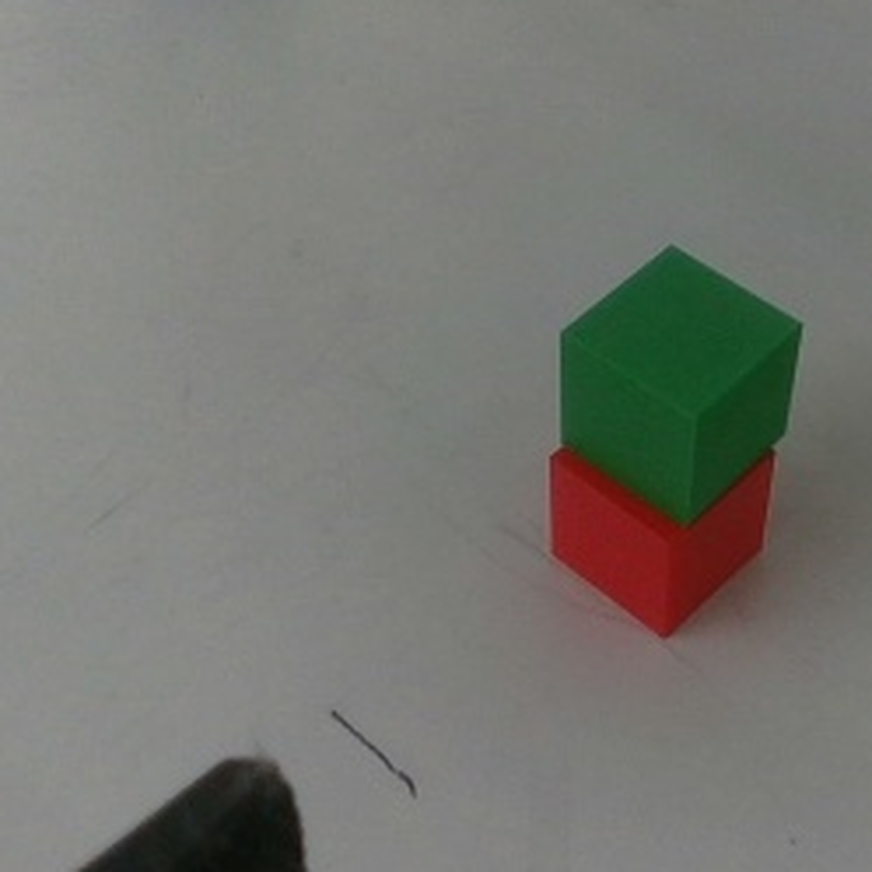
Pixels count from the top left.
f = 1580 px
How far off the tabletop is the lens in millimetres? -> 414
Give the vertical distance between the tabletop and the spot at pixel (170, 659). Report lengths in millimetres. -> 0
